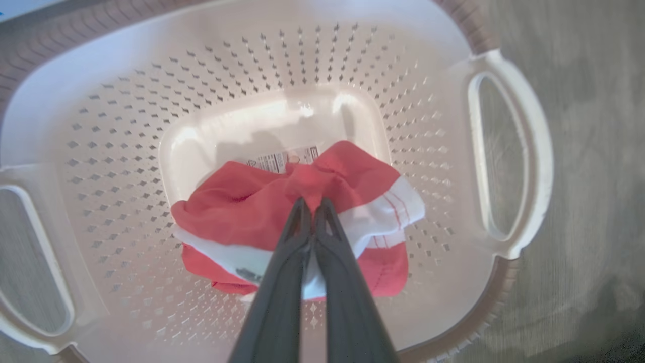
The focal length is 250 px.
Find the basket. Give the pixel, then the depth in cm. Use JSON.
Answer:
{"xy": [101, 152], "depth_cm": 19.6}

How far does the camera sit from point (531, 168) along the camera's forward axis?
11.2 centimetres

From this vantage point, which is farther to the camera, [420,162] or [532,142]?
[420,162]

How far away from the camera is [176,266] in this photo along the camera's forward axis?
0.813 ft

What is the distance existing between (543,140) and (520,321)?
0.372 metres

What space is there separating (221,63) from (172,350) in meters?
0.232

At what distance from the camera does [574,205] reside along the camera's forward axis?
0.315m

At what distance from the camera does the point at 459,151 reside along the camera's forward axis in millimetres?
154

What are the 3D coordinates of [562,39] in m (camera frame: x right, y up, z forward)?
(0.289, 0.163, 0.278)

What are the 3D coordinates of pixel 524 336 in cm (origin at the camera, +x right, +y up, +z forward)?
(29.7, -23.4, 34.2)

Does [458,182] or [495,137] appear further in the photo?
[495,137]

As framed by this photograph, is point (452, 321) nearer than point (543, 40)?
Yes

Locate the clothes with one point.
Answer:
(242,206)

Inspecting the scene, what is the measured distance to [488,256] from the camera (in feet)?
0.478

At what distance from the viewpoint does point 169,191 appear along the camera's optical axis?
0.287 meters

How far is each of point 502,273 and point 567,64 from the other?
0.306 meters

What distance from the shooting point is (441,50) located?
0.442 feet

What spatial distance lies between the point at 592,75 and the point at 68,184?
1.817 ft

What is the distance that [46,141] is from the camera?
0.155m
